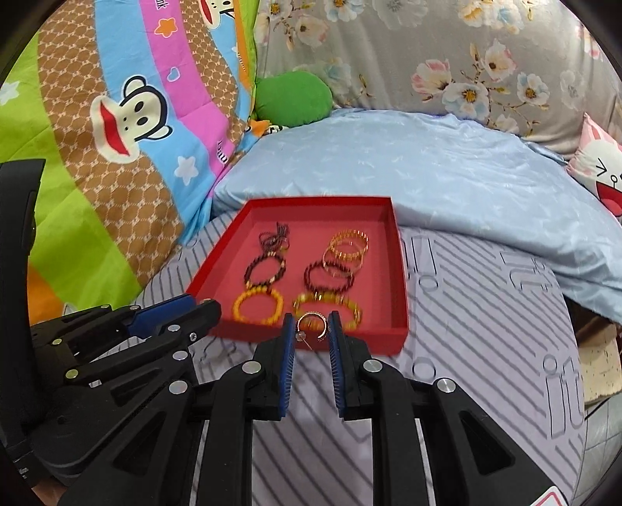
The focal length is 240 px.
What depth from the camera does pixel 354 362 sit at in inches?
3.33

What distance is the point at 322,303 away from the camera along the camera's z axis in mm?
281

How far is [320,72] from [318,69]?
0.066 feet

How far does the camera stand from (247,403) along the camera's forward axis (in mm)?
65

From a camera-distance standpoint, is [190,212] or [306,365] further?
[190,212]

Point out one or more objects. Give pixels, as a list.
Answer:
- shallow red tray (399, 280)

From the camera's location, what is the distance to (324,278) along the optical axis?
0.311 metres

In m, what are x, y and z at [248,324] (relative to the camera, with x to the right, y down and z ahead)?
(-0.059, 0.059, 0.216)

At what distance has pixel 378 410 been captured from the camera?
0.201ft

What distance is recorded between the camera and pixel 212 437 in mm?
47

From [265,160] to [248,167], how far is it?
5.3 centimetres

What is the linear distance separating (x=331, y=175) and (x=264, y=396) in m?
0.449

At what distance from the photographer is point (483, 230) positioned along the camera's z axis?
31.5 cm

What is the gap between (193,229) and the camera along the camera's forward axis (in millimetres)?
462

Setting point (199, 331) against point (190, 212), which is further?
point (190, 212)

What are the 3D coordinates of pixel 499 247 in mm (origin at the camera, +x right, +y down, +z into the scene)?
(309, -24, 308)

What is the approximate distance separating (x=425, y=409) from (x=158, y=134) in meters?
0.560
